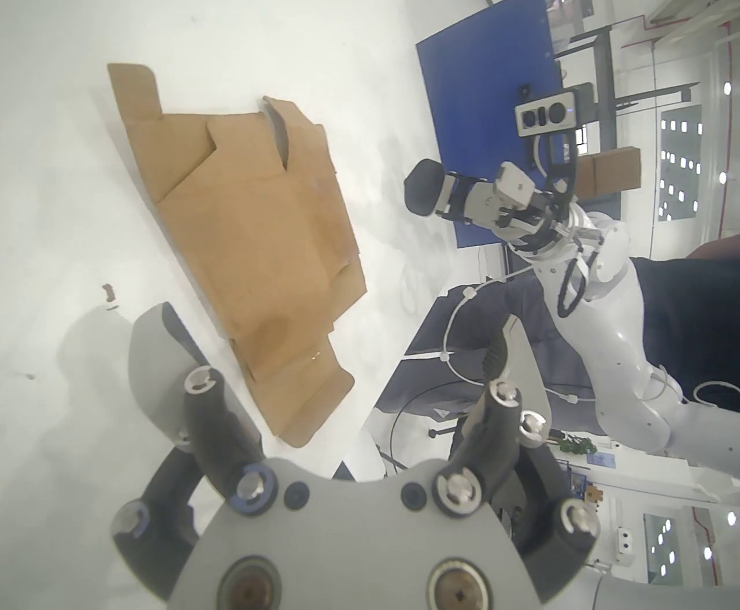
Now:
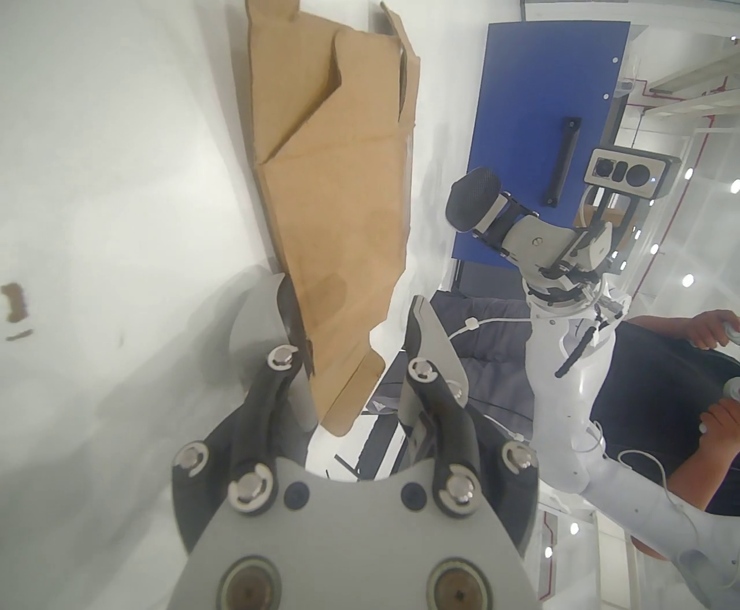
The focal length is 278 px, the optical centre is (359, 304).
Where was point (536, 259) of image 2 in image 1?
[491, 216]
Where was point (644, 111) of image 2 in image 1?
[653, 44]
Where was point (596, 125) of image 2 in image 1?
[548, 82]
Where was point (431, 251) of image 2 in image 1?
[423, 245]
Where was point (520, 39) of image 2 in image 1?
[449, 42]
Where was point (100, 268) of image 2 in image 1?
[143, 271]
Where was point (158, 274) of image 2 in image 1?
[173, 273]
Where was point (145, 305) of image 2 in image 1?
[169, 289]
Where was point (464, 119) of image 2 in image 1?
[417, 127]
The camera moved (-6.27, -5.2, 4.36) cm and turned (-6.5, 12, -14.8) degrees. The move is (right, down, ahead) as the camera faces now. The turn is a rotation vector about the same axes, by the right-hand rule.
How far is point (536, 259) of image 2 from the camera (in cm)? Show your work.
Same point in image 1: (491, 216)
Lens distortion: small
Without the rotation = (491, 216) rotated by (6.5, -12, 14.8) degrees = (450, 217)
Shift in x = 450 − 536 = -86 px
Pixels from centre = 450 − 359 = 91 px
Depth = (focal length × move right − pixels from centre × move ahead) ÷ shift = (278 × (-6.27) − 91 × 4.36) ÷ (-86) = (-1743.06 − 396.76) ÷ (-86) = -2139.82 ÷ (-86) = 24.9 cm
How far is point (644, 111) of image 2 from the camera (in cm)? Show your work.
Same point in image 1: (653, 44)
Lens distortion: too large to triangulate
Estimated depth ≈ 466.0 cm
